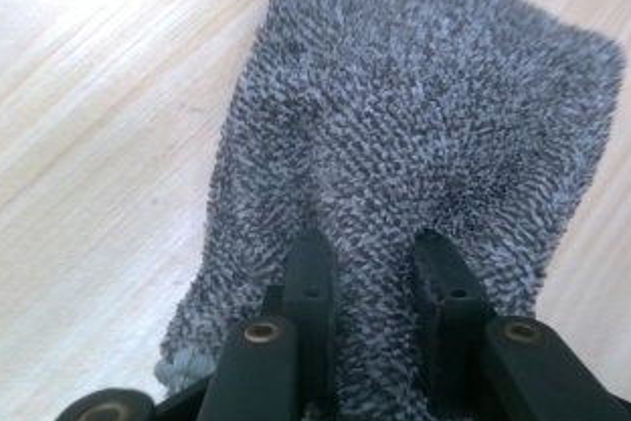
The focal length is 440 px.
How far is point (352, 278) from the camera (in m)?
0.092
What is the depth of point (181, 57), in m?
0.142
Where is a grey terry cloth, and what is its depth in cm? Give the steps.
Position in the image: (421, 108)
Edges: (217, 161), (538, 283)
Size in the image = sqrt((538 - 217)^2 + (283 - 161)^2) = 343 px
Real size: about 7.7 cm
Distance from the camera = focal length * real size / size in the image = 440 * 7.7 / 343 = 9.9 cm
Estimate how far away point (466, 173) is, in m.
0.102
